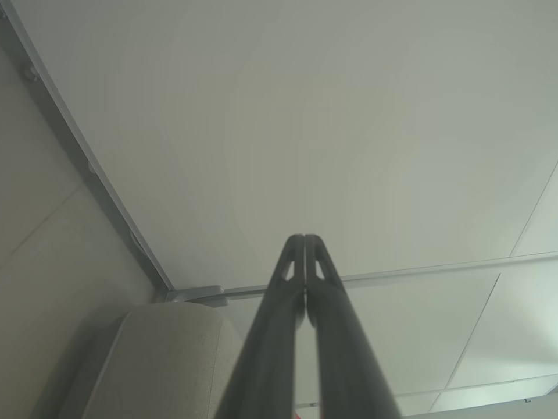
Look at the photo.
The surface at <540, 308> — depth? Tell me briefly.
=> Measured from the camera, the surface at <540, 308> is 96.4 centimeters away.
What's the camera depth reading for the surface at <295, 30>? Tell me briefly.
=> Along the camera's viewing axis, the surface at <295, 30> is 48.6 centimeters out.
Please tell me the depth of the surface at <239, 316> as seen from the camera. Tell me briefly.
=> In camera coordinates, the surface at <239, 316> has a depth of 111.4 centimeters.
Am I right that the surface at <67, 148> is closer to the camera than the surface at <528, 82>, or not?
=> nope
